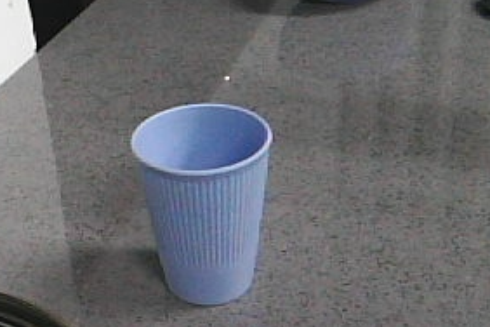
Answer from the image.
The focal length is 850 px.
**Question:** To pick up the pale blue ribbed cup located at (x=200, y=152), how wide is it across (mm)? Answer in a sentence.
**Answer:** The width of the pale blue ribbed cup located at (x=200, y=152) is 67 mm.

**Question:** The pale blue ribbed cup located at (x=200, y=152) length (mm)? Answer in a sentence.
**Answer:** The estimated length of the pale blue ribbed cup located at (x=200, y=152) is 123 mm.

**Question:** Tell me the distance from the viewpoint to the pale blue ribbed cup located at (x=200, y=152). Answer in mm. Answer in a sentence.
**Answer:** From the look of it, the pale blue ribbed cup located at (x=200, y=152) is 543 mm from the camera.

